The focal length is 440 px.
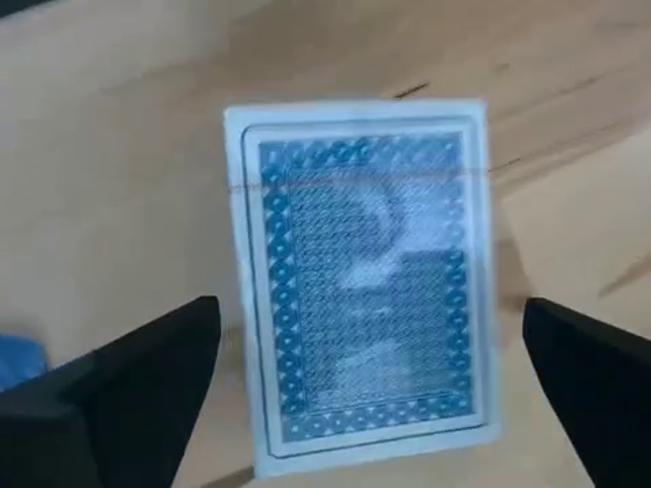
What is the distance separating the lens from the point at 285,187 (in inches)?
3.96

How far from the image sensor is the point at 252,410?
0.336 ft

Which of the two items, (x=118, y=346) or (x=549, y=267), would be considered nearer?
(x=118, y=346)

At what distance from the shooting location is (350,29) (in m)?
0.120

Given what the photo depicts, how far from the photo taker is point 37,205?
4.20 inches

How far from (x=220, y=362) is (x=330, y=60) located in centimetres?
8.6

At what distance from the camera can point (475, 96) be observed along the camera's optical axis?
0.416 ft

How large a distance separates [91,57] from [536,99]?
0.401 ft

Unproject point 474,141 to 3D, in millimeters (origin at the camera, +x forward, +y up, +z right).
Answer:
(108, 25, 37)

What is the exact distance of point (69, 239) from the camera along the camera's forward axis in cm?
10.8

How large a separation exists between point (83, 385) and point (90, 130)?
70mm

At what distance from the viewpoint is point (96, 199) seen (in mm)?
109

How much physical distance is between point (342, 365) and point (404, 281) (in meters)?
0.025

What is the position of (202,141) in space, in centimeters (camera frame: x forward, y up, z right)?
(11.3, 2.6, -3.1)

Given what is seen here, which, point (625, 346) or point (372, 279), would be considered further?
point (372, 279)

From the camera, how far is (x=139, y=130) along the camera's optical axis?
0.110 meters

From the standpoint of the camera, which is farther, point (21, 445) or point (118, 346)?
point (118, 346)
